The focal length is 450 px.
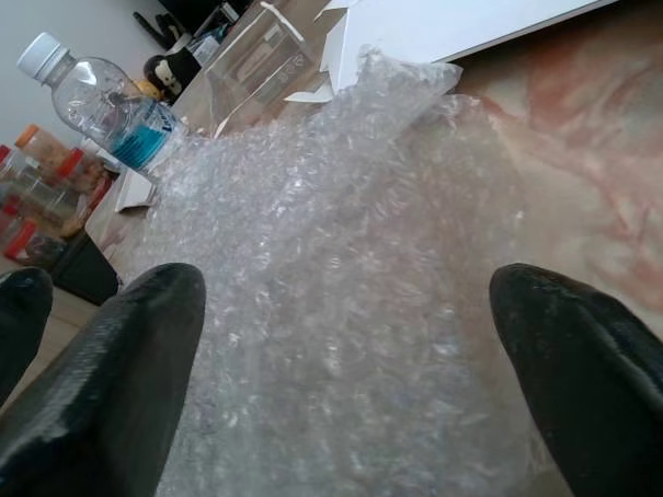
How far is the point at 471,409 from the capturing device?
9.2 centimetres

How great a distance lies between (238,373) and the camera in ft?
0.440

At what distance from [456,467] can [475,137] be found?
96mm

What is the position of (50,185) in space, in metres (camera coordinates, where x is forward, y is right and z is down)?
(1.038, -0.659, -0.148)

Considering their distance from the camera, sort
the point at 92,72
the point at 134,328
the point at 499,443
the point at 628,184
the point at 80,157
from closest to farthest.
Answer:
the point at 134,328 → the point at 499,443 → the point at 628,184 → the point at 92,72 → the point at 80,157

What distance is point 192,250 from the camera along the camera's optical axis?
0.634 feet

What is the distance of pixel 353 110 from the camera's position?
155 mm

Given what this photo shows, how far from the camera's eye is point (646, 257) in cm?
10.0

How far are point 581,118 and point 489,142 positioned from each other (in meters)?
0.026

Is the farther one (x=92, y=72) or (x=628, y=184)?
(x=92, y=72)

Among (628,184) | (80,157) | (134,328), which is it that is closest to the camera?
(134,328)

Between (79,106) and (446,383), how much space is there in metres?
0.294

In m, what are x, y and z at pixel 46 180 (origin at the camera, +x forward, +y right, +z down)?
(1.030, -0.664, -0.160)

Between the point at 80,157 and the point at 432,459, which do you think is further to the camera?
the point at 80,157

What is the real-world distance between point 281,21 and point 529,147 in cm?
30.5

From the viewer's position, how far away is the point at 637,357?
6.1cm

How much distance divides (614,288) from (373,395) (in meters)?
0.060

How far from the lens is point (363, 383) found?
0.107m

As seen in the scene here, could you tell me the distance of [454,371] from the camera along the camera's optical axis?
9.8 cm

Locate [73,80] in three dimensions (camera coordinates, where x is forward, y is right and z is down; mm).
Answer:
(291, -169, -111)

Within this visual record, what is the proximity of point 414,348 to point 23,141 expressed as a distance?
1.215 m

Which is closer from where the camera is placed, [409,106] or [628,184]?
[628,184]

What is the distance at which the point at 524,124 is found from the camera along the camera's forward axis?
13.6cm
